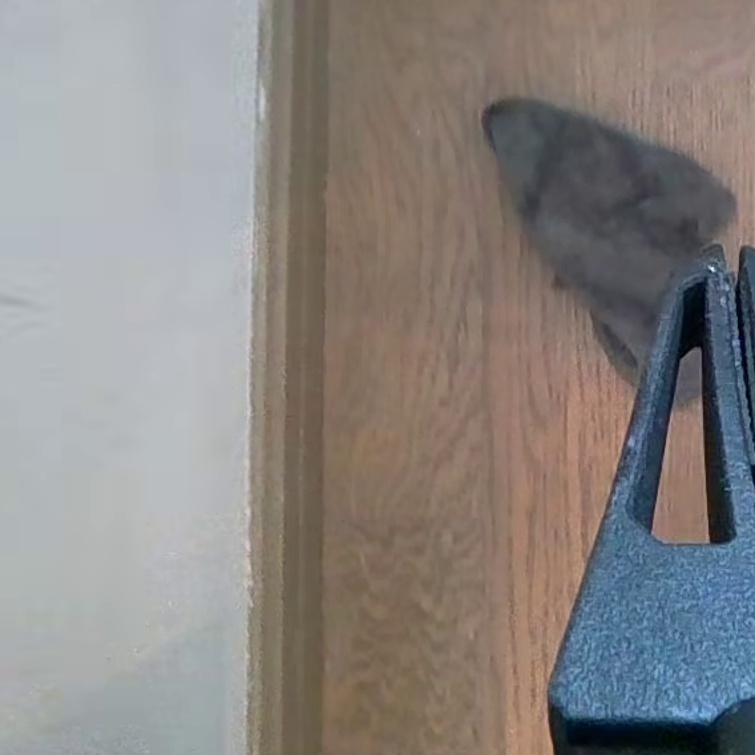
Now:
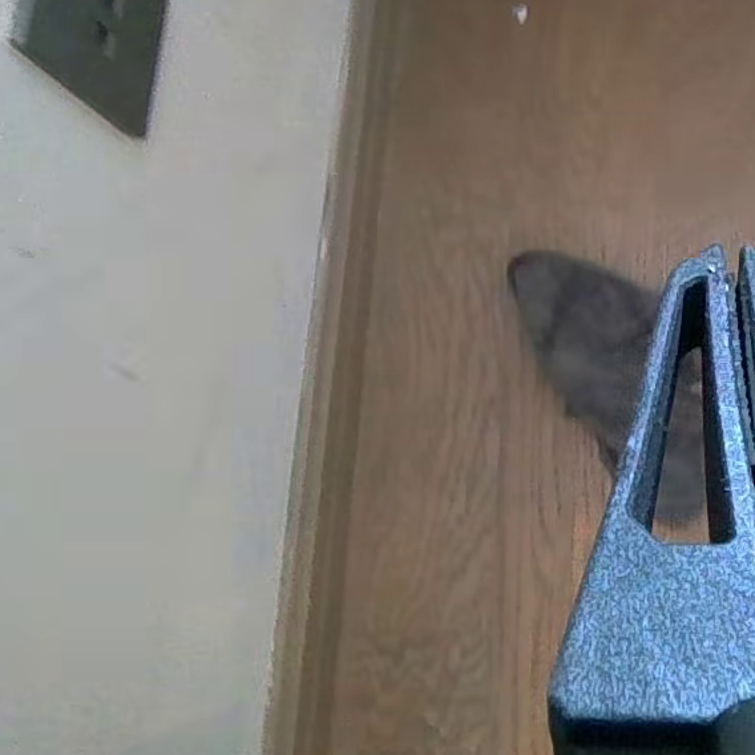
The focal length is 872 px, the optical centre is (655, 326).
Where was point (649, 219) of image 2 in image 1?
[647, 55]
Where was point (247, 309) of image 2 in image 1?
[170, 191]
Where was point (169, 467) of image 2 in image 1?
[91, 394]
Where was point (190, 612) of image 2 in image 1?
[143, 539]
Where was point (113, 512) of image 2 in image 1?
[22, 463]
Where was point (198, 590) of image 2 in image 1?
[150, 515]
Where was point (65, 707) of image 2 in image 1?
out of view
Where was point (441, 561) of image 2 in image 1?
[426, 445]
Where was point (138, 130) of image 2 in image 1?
out of view
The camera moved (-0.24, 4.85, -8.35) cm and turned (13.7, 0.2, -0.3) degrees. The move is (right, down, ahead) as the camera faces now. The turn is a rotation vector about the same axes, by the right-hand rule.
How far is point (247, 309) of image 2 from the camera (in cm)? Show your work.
Match in image 1: (170, 191)
Lens distortion: small
Without the rotation = (170, 191) rotated by (-13.7, -0.2, 0.3) degrees = (170, 398)
Shift in y = 398 - 309 = 89 px
Pixels from centre = 398 - 326 = 72 px
Depth = (focal length * move down - pixels from centre * move ahead) / shift = (872 * 4.85 - 72 * (-8.35)) / 89 = (4229.2 - (-601.2)) / 89 = 4830.4 / 89 = 54.3 cm
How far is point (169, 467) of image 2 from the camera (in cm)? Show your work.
Match in image 1: (91, 394)
Lens distortion: small
Without the rotation = (91, 394) rotated by (-13.7, -0.2, 0.3) degrees = (58, 609)
Shift in y = 609 - 467 = 142 px
Pixels from centre = 609 - 326 = 283 px
Depth = (focal length * move down - pixels from centre * move ahead) / shift = (872 * 4.85 - 283 * (-8.35)) / 142 = (4229.2 - (-2363.05)) / 142 = 6592.25 / 142 = 46.4 cm
